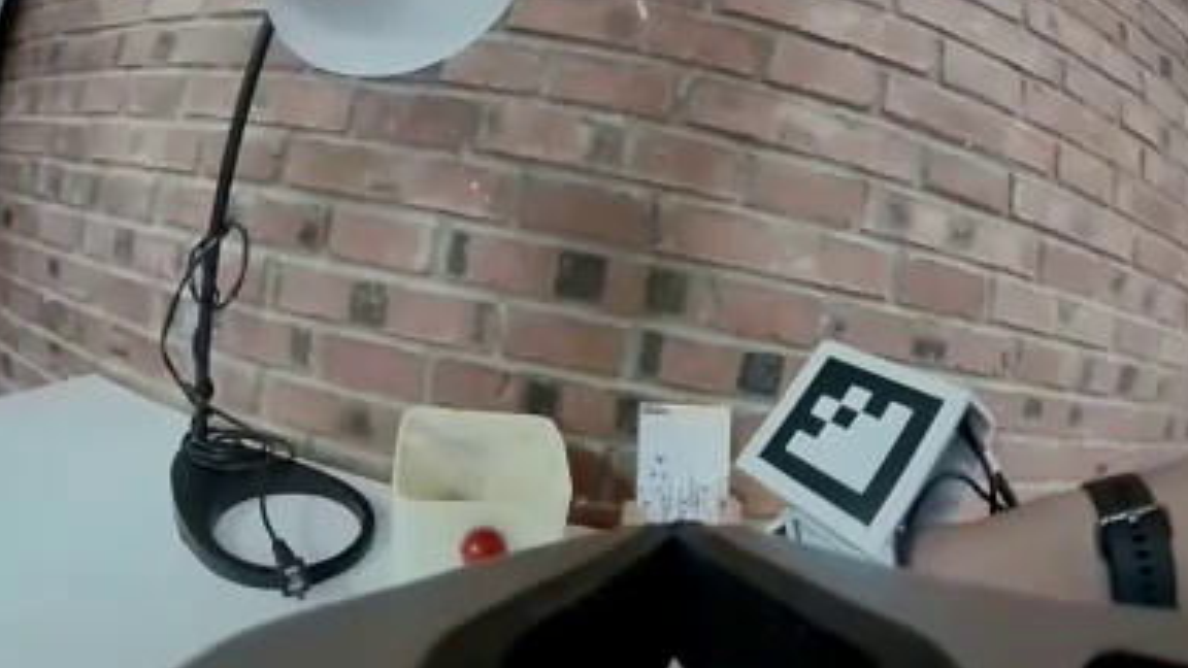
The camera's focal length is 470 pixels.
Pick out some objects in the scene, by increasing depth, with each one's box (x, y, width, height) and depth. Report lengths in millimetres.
1. yellow square container: [390, 408, 182, 173]; 310 mm
2. white paper card: [637, 402, 93, 121]; 382 mm

